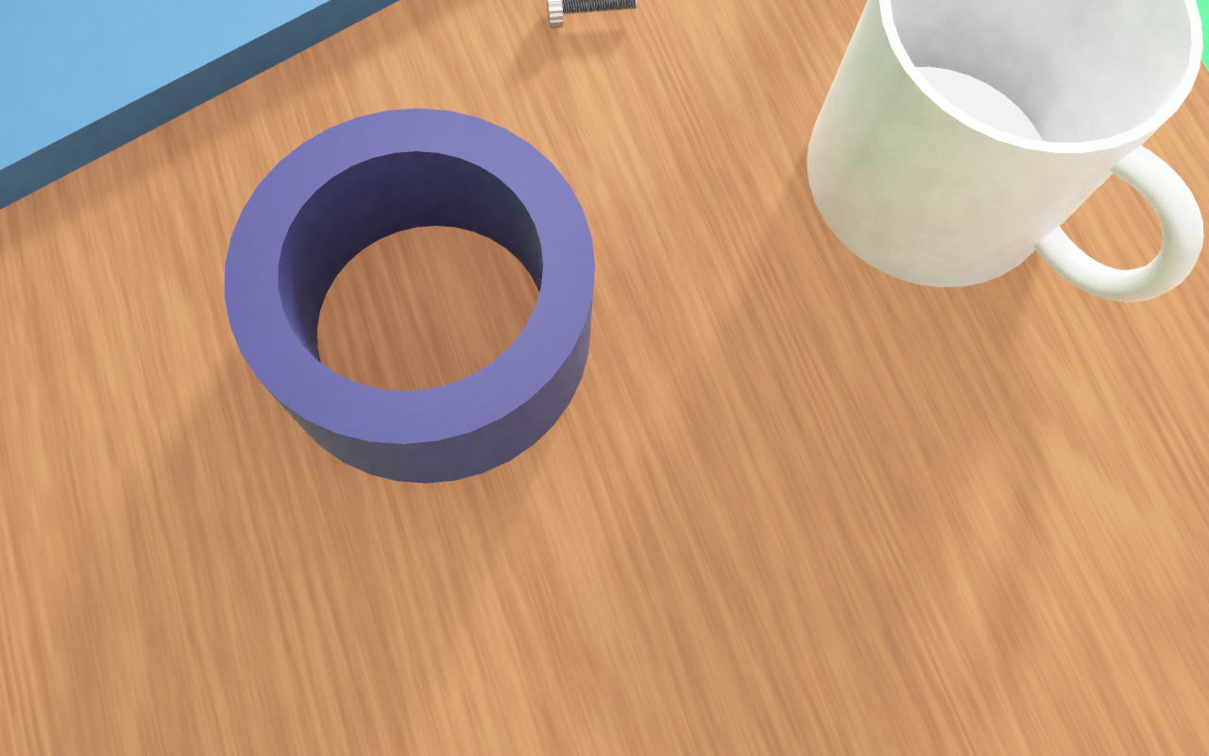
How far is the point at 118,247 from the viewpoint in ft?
1.103

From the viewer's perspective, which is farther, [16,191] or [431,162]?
[16,191]

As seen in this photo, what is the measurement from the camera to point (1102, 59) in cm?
31.8

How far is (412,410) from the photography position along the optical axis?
272mm

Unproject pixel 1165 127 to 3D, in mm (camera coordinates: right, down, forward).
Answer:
(209, -93, 369)

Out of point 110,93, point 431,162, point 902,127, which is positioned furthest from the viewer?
point 110,93

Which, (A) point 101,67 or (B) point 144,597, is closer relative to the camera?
(B) point 144,597

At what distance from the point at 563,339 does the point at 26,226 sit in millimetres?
198

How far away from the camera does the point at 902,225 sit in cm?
31.6

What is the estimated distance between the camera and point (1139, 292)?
0.300 m

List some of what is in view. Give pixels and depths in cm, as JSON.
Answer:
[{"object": "mug", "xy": [983, 180], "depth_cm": 28.0}]

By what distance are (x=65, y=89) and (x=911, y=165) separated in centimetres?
27.9

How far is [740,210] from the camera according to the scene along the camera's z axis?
0.350 meters

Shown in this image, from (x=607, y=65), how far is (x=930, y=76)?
120 millimetres

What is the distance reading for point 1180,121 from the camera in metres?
0.370

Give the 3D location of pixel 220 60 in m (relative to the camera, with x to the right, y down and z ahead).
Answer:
(-0.133, -0.110, 0.344)

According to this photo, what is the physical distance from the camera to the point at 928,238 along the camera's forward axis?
1.035ft

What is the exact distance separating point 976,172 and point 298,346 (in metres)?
0.196
